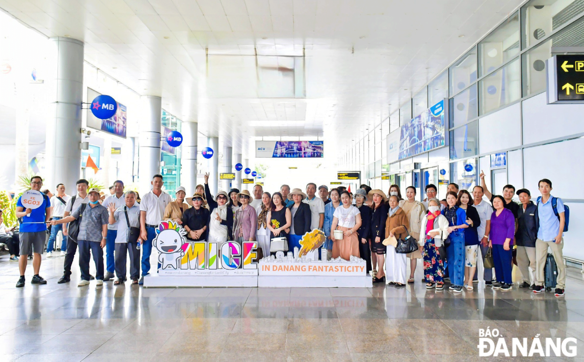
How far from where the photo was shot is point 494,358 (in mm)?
3693

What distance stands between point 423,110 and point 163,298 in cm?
1208

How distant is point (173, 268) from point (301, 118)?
566 inches

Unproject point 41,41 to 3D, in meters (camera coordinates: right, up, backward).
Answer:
(-6.49, 3.60, -10.84)

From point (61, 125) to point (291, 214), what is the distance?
6.29 metres

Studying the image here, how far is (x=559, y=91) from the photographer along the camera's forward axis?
525cm

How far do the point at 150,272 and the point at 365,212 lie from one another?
3838mm

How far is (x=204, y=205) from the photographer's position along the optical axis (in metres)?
7.25

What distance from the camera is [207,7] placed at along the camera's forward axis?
8195mm

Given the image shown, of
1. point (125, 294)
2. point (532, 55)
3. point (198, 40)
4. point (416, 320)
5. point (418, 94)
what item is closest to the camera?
point (416, 320)

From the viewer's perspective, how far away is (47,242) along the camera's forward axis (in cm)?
1059

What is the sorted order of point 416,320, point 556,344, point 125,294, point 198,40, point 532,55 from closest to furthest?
point 556,344, point 416,320, point 125,294, point 532,55, point 198,40

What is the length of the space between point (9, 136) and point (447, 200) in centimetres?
3063

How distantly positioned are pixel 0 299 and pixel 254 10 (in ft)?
21.3

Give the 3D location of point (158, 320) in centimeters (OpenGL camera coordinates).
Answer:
(-154, -161, -481)

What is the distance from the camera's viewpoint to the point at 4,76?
2202 cm

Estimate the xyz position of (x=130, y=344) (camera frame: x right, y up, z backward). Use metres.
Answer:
(-1.56, -1.58, -4.05)

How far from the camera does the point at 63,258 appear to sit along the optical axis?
9.62 meters

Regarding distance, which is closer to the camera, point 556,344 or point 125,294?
point 556,344

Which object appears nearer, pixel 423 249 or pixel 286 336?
pixel 286 336

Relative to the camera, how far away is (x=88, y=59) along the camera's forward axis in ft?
38.7

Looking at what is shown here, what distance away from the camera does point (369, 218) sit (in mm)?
7109

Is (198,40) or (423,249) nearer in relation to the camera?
(423,249)
